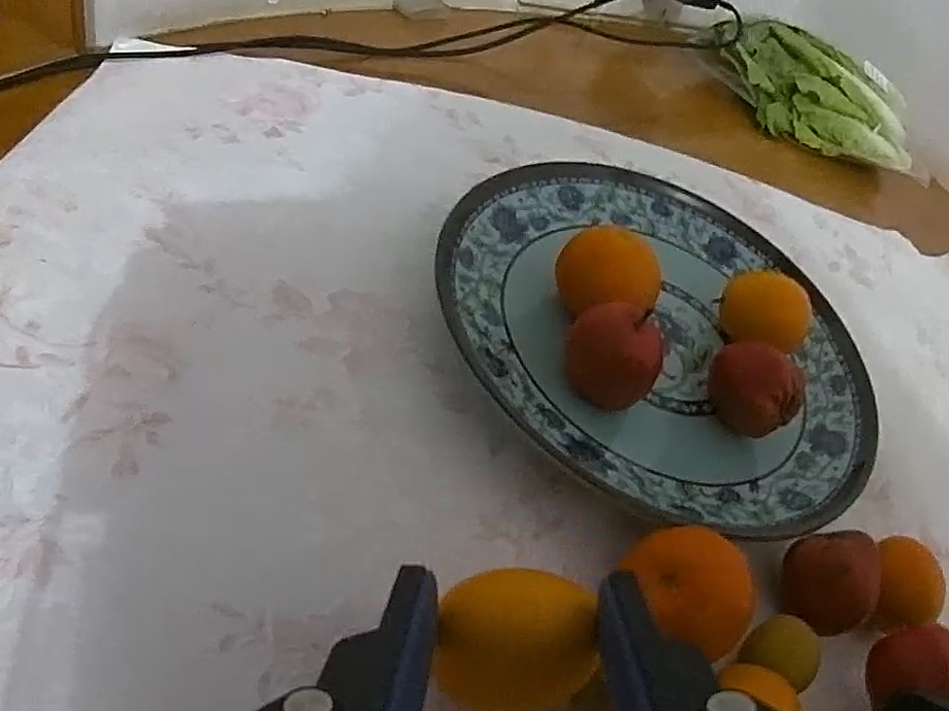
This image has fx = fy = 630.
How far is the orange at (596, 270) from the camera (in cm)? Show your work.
True size ≈ 3.4 cm
Edges: (555, 274), (658, 265)
Size in pixels = sqrt((658 - 555)^2 + (274 - 265)^2) = 103 px
Distance = focal length * true size / size in pixels = 630 * 3.4 / 103 = 20.8 cm
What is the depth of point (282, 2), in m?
0.34
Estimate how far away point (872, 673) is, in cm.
14.7
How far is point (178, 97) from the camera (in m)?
0.25
